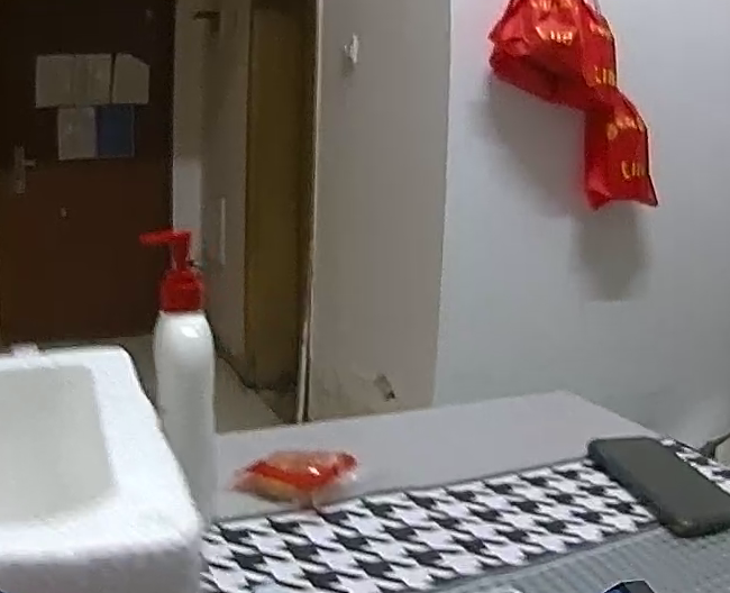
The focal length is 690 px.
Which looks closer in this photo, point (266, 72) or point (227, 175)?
point (266, 72)

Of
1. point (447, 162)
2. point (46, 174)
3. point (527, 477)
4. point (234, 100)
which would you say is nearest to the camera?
point (527, 477)

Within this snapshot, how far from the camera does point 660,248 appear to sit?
5.996ft

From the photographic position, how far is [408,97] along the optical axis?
1.65 m

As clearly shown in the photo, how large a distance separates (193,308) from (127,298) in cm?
363.0

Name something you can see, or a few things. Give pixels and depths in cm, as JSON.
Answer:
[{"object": "dark door", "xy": [78, 165], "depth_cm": 359.7}]

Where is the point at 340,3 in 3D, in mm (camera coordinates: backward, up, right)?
(-1988, 899, -58)

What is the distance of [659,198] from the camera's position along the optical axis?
5.892ft

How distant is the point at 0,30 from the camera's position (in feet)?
10.72

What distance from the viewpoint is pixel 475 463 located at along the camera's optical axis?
1.904ft

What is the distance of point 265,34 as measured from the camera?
9.170 ft

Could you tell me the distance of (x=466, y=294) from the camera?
1590 mm

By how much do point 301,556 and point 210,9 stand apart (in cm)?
365.7

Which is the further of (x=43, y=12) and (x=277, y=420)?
(x=43, y=12)

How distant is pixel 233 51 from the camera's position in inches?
123.67

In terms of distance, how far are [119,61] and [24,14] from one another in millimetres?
633

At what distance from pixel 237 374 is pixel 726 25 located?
8.367 feet

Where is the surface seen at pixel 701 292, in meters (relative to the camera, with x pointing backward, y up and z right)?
(-1.936, 0.037, 1.025)
